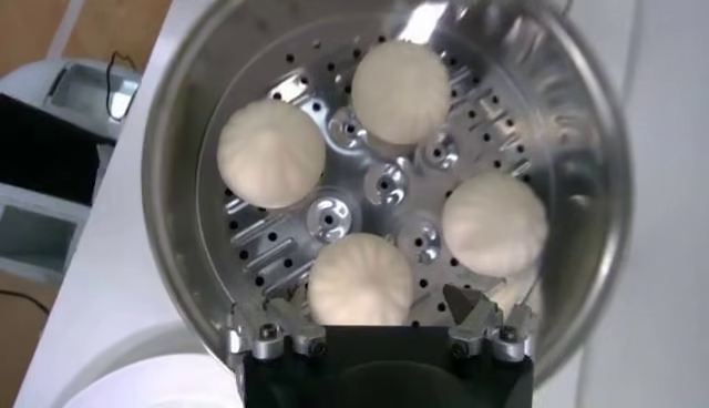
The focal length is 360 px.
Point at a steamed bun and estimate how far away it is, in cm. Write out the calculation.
Position in the image: (271, 143)
Endpoints: (232, 115), (308, 191)
Apparent size = √((308 - 232)² + (191 - 115)²) = 107 px
Real size ≈ 7.3 cm
Depth = focal length × real size / apparent size = 360 × 7.3 / 107 = 24.6 cm
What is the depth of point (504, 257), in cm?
24.6
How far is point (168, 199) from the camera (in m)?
0.211
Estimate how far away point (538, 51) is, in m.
0.258
